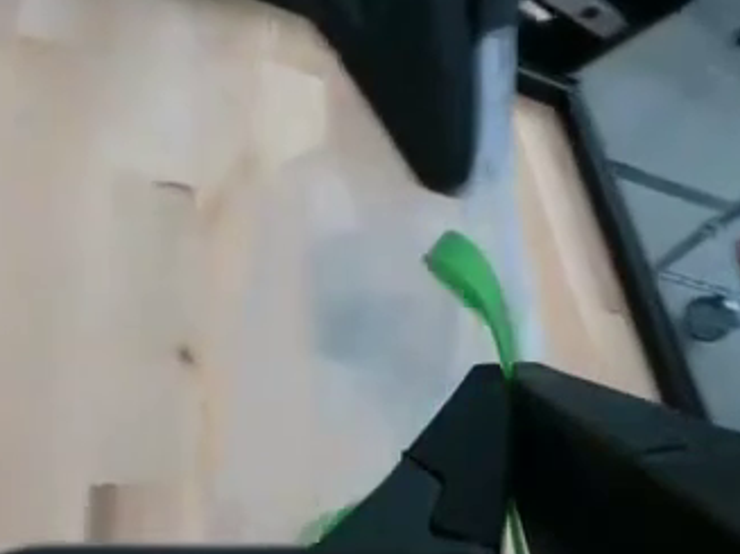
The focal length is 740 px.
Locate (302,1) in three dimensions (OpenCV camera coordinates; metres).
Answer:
(-0.015, -0.063, 0.167)

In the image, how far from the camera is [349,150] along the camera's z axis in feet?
1.520

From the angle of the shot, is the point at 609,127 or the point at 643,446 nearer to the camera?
the point at 643,446

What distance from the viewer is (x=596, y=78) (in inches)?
93.91

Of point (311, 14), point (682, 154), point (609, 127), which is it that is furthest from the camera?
point (682, 154)

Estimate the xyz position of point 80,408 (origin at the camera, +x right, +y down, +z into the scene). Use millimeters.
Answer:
(-114, 52, 300)

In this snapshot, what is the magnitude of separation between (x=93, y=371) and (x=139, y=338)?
2.5cm

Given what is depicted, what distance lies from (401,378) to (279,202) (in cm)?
11.8

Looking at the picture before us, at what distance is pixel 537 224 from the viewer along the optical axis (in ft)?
1.712

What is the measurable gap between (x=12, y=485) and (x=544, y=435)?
247 millimetres

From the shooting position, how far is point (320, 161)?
17.46 inches

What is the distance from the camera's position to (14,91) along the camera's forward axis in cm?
36.4

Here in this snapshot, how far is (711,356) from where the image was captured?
179.8 centimetres

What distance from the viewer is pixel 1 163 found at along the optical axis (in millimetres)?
340

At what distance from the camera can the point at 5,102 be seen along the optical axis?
359 millimetres

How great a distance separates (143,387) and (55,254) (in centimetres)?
7.1

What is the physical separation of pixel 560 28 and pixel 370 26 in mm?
102

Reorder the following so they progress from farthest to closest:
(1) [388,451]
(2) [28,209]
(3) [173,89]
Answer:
1. (3) [173,89]
2. (1) [388,451]
3. (2) [28,209]

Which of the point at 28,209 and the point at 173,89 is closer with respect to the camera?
the point at 28,209

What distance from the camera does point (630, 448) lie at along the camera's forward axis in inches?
2.61

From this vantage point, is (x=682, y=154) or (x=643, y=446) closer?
(x=643, y=446)

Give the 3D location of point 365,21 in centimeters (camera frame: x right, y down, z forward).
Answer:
(-0.1, -5.4, 15.4)

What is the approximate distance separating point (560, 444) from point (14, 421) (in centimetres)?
25.9
